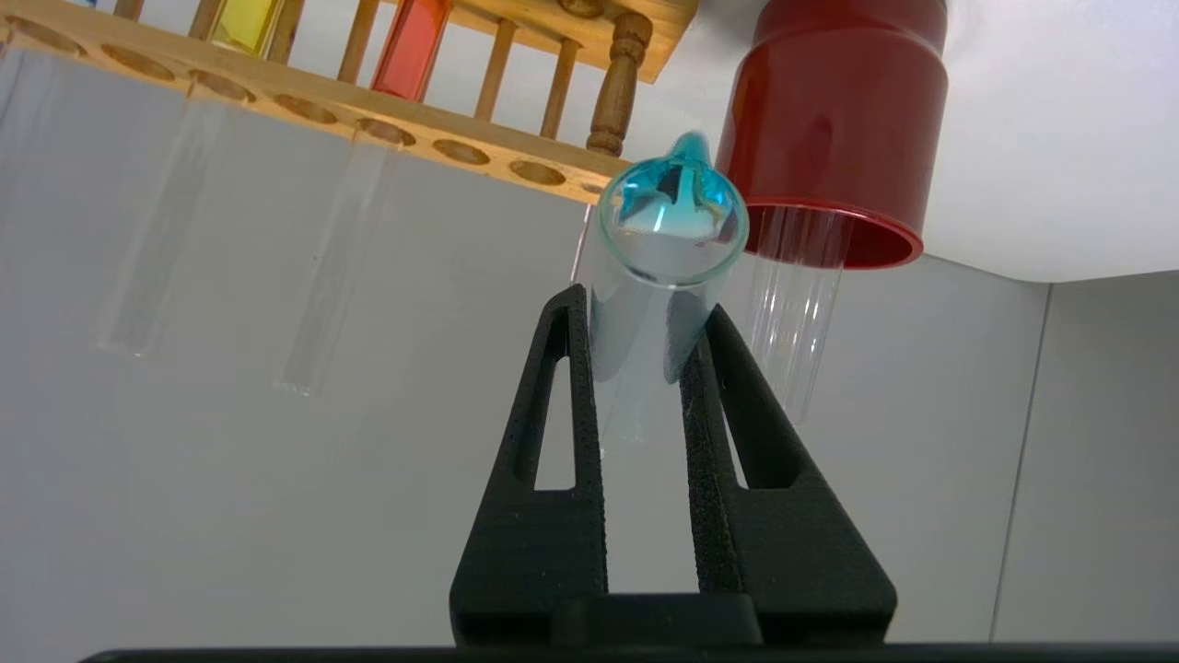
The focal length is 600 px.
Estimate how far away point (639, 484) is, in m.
0.447
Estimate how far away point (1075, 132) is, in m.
0.274
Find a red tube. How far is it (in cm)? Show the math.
Location: (833, 122)
Edges: (729, 108), (937, 140)
Span in pixels = √((937 - 729)² + (140 - 108)²) = 210 px
True span ≈ 7.3 cm
Distance = focal length × true span / span in pixels = 600 × 7.3 / 210 = 20.9 cm
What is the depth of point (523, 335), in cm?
43.5
